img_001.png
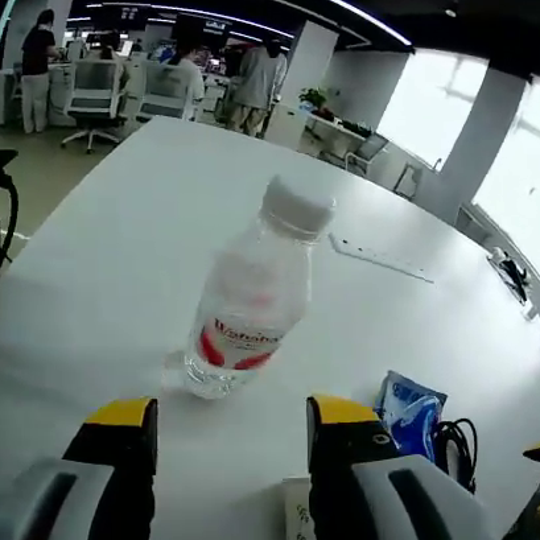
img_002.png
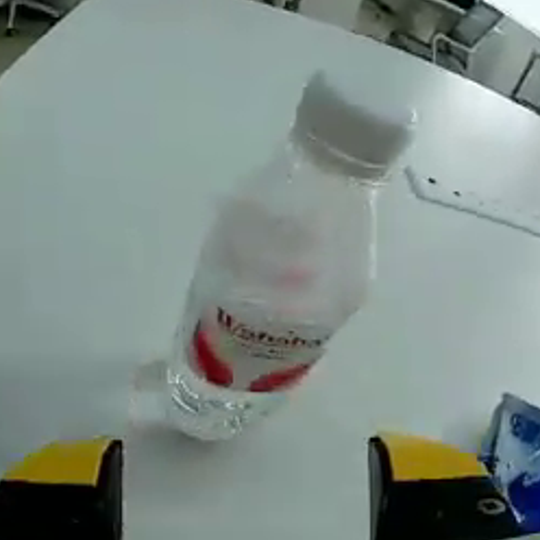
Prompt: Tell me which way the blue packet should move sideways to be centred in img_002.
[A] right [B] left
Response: B

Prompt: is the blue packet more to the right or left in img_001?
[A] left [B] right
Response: B

